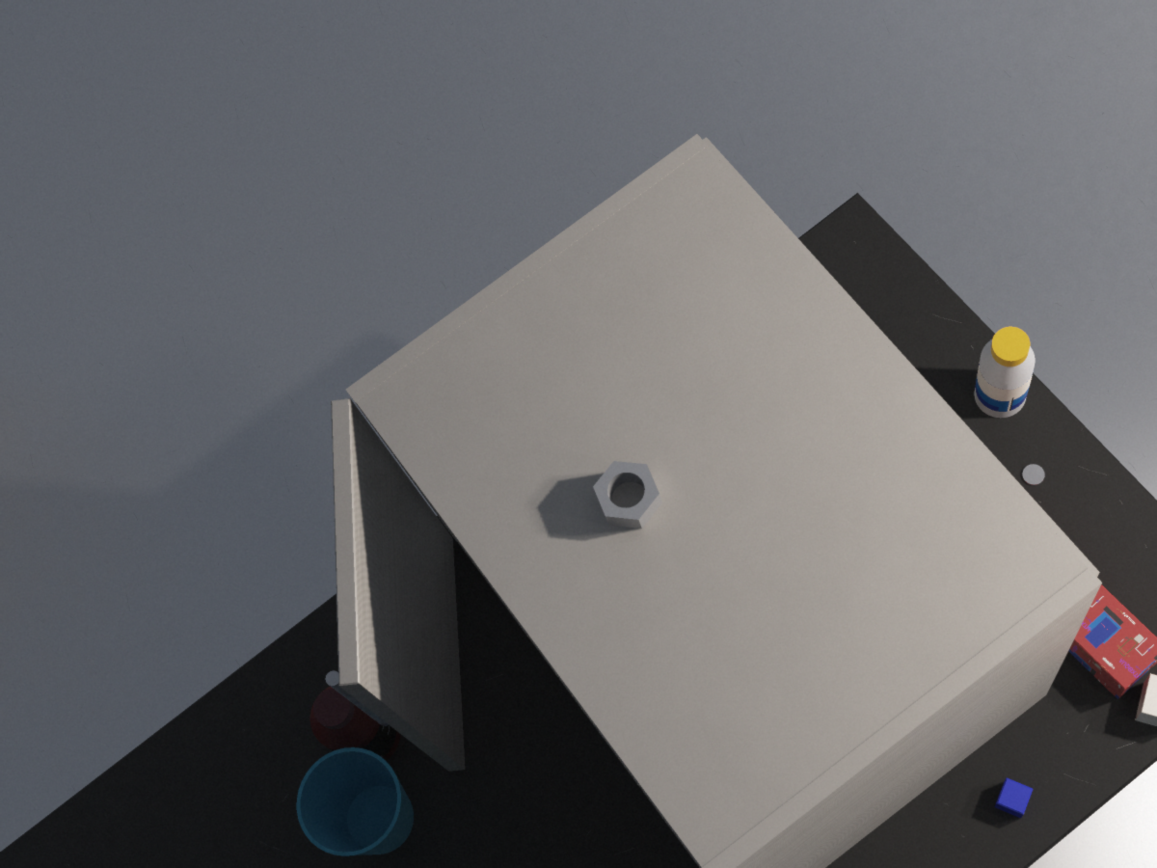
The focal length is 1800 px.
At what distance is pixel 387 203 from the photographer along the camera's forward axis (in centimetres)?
248.6

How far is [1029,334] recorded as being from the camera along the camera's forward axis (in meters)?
2.288

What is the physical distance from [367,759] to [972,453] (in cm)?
56.0

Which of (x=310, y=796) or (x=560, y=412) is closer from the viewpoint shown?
(x=560, y=412)

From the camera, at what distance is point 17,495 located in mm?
2415

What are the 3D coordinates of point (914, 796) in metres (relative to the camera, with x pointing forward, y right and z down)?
(1.436, 0.269, 0.290)

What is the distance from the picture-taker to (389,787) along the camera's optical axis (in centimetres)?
150.7

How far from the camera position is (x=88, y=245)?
8.305 feet

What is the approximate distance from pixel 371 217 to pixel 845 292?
1.355m

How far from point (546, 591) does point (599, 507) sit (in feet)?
0.219

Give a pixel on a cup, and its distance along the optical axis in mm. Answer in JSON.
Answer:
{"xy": [354, 804], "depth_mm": 1506}

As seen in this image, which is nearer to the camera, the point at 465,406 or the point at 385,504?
the point at 465,406

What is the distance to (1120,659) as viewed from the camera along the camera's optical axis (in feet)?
4.663

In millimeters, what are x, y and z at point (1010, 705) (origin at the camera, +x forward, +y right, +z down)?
(1358, 327, 205)

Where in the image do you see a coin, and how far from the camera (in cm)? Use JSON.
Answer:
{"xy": [1033, 474], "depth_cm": 152.1}

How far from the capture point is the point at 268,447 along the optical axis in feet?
7.829

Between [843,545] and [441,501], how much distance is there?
0.271 m

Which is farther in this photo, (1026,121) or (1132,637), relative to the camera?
(1026,121)

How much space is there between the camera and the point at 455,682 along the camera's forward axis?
1.509 meters
